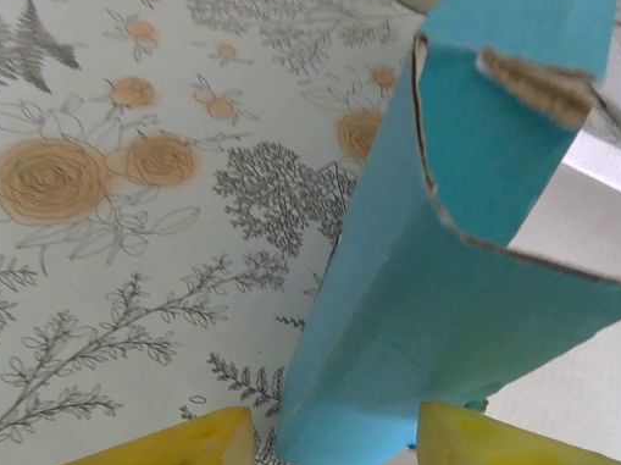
what is distance of the paper box at x=421, y=267 to the camera
Report lengths in cm. Round it.
Answer: 6cm
Please report the distance between the lens and the spot at x=84, y=166. Report lengths in cm. Round it.
Answer: 19cm
Depth ordering question: the spot at x=226, y=253 in front of the spot at x=477, y=306 relative to the camera? (Y/N)
Answer: N
What is the direct line distance between the paper box at x=421, y=267 and the spot at x=262, y=82, in cm? Round it.
Answer: 20cm
what is distance of the spot at x=365, y=325 to the camera
Report lengths in cm. Round it.
Answer: 8cm
From the camera, how far is the spot at x=426, y=242, in cm? Round it.
Answer: 6cm
whether the spot at x=106, y=248 is farther from the viewer than the spot at x=262, y=82
(Y/N)
Answer: N
Kindly provide the distance between the spot at x=426, y=242 and the spot at x=226, y=253. Report lengths in cm. Round it.
Answer: 14cm
